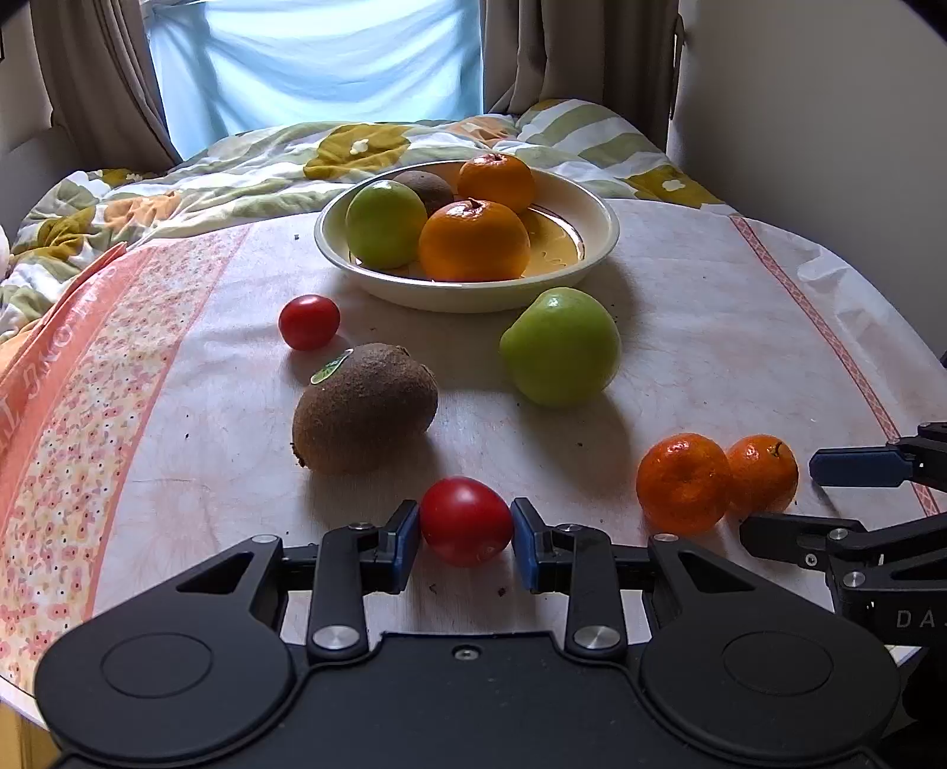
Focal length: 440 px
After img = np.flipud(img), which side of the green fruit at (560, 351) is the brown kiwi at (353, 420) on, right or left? Left.
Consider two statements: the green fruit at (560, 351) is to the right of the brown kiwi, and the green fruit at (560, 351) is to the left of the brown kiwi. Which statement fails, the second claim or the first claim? The second claim.
